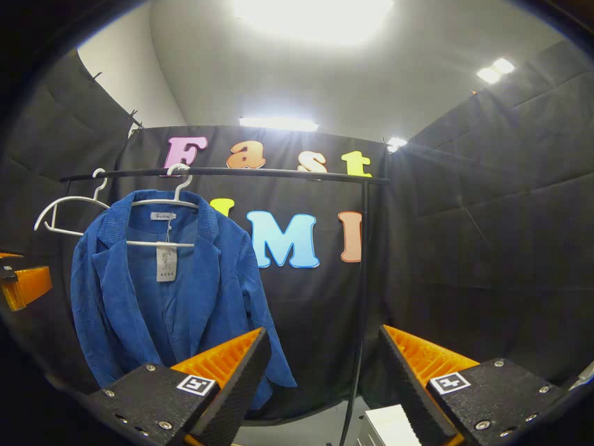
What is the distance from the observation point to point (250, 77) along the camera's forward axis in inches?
70.50

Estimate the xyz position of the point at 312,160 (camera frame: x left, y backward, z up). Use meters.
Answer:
(-0.086, -1.297, 0.424)

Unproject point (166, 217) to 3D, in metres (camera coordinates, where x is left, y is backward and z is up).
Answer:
(0.275, -0.413, 0.015)

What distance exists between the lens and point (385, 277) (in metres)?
1.074

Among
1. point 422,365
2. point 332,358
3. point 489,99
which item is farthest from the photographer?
point 332,358

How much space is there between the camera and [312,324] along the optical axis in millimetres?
1007

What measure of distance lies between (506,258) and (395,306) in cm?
66.3

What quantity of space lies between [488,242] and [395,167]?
0.870 m

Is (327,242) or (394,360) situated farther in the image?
(327,242)

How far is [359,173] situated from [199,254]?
114.2cm

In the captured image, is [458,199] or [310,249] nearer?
[458,199]

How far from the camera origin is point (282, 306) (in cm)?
101.1

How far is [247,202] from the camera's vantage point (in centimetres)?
115.0

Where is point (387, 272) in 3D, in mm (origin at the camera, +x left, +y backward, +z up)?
(-475, -1085, -298)

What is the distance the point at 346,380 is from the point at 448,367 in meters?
1.247

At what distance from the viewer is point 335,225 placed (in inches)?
44.75

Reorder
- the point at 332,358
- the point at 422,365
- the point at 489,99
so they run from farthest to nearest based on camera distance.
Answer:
1. the point at 332,358
2. the point at 489,99
3. the point at 422,365

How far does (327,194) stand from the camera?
1.190 meters

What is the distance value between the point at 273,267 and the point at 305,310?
288 millimetres

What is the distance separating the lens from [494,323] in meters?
0.407

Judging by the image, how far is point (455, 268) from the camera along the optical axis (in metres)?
0.660

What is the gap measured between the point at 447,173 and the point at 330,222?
0.632 m

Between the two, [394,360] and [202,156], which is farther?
[202,156]
